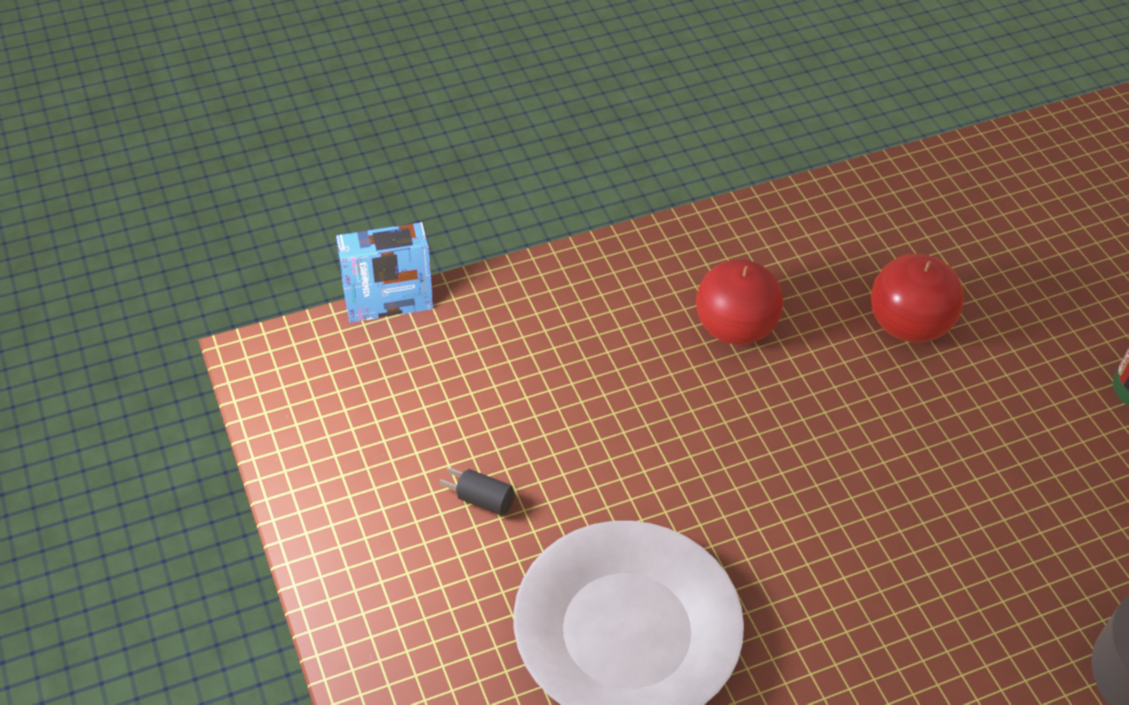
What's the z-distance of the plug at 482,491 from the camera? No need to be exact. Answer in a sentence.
Seen from the camera, the plug at 482,491 lies at a depth of 44 inches.
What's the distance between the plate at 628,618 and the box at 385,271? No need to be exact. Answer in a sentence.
The actual distance between the plate at 628,618 and the box at 385,271 is close to 14 inches.
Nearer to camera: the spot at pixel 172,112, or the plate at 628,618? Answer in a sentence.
Weighing the spot at pixel 172,112 against the plate at 628,618 for camera distance, the nearer is the plate at 628,618.
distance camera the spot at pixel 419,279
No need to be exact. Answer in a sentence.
Along the camera's viewing axis, the spot at pixel 419,279 is 48 inches out.
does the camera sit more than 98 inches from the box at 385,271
No.
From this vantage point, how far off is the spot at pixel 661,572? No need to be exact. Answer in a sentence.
The spot at pixel 661,572 sits 43 inches from the camera.
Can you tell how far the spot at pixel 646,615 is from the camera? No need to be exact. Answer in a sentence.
In this image, the depth of the spot at pixel 646,615 is roughly 42 inches.
